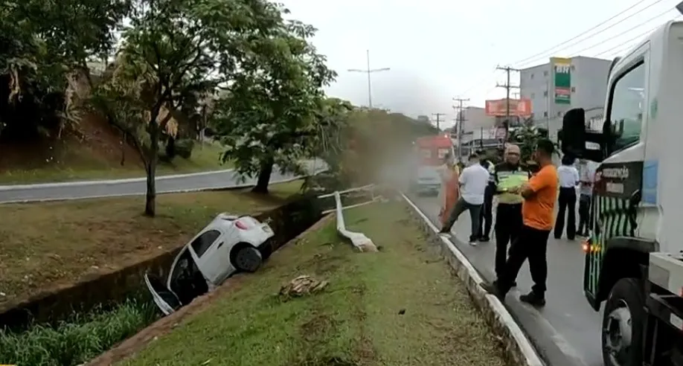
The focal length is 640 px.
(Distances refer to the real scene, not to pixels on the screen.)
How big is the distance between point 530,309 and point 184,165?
118 ft

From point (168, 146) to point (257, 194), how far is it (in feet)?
47.9

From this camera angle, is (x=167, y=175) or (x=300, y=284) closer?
(x=300, y=284)

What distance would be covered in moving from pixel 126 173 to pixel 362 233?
2228 centimetres

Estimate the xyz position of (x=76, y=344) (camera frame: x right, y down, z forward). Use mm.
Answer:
(-3902, 2370, 9430)

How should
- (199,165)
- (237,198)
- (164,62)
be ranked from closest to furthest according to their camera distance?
(164,62) < (237,198) < (199,165)

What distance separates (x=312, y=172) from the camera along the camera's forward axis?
26.4 meters

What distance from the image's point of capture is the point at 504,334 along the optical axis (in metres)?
5.27

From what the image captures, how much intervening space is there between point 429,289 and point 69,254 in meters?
8.03

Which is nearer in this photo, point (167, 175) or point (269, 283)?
point (269, 283)

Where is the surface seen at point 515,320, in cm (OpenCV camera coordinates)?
(170, 134, 626)

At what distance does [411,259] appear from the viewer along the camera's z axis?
34.0 ft

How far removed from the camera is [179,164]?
4025 cm

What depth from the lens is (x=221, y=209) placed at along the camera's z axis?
21.3m

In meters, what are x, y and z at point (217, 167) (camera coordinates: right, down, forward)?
(-8.52, -1.10, 44.09)

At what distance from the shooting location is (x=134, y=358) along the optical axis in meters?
7.09

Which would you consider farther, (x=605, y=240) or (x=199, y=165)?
(x=199, y=165)

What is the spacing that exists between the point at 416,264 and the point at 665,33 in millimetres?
6529

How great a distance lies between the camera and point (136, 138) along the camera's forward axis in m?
17.0

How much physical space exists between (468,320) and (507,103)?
56376 millimetres

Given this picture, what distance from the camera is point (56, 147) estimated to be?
31156 millimetres

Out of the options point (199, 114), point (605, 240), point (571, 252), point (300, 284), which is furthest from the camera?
point (199, 114)

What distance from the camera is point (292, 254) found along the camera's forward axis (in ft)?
45.7
